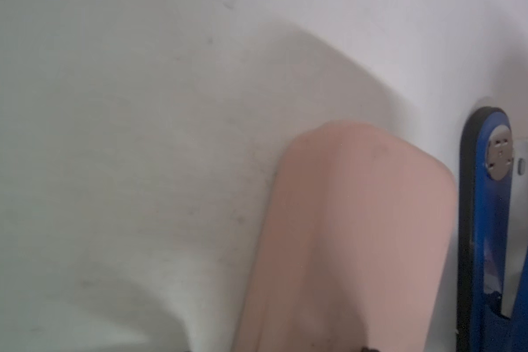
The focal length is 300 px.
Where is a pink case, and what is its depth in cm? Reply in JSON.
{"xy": [361, 217], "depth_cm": 9.0}
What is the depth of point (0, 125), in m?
0.07
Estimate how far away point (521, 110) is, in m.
0.19
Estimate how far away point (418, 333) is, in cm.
10.9
